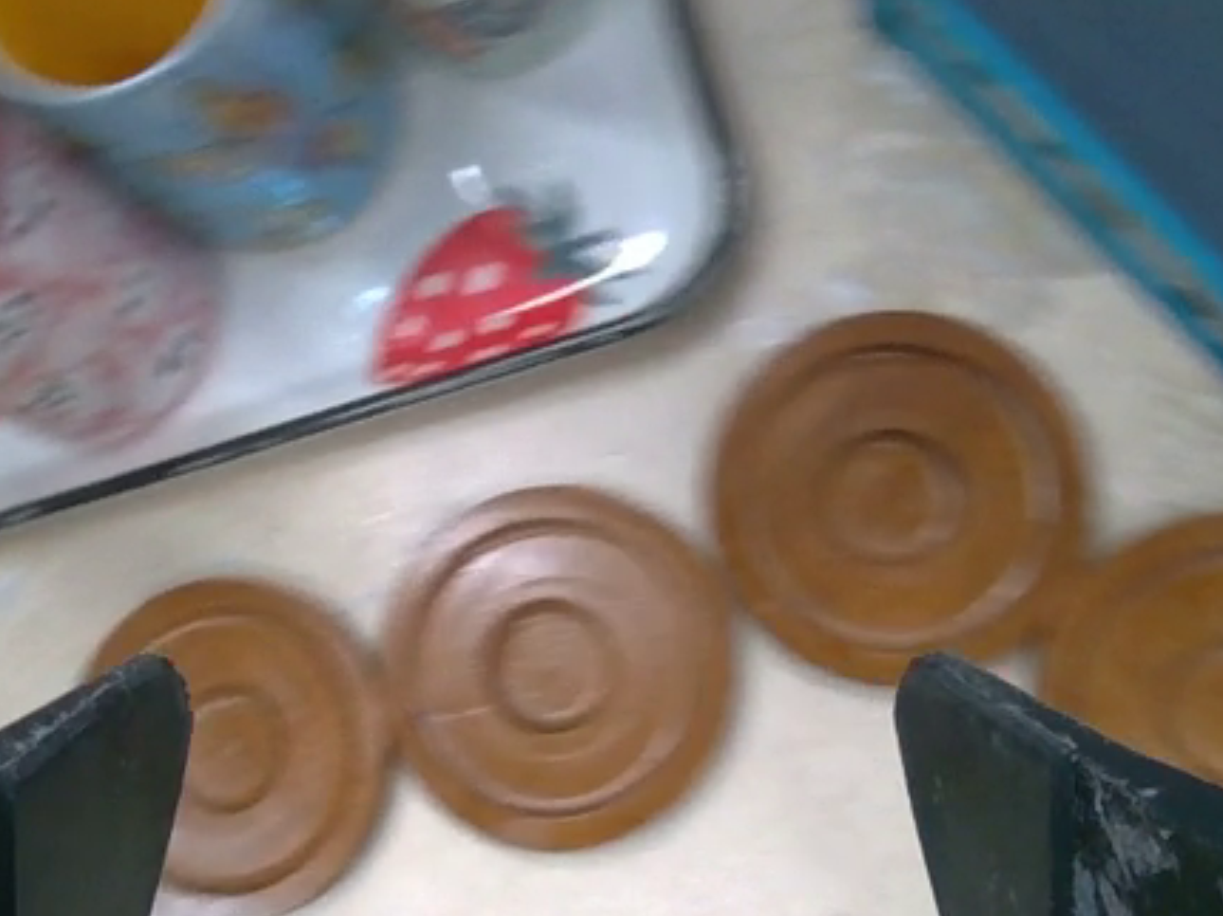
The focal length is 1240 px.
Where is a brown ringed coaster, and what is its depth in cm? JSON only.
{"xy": [285, 792], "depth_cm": 38.6}
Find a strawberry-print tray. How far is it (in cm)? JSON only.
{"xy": [544, 231], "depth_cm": 39.6}
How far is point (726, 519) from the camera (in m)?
0.36
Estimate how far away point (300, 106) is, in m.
0.34
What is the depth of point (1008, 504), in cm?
35.0
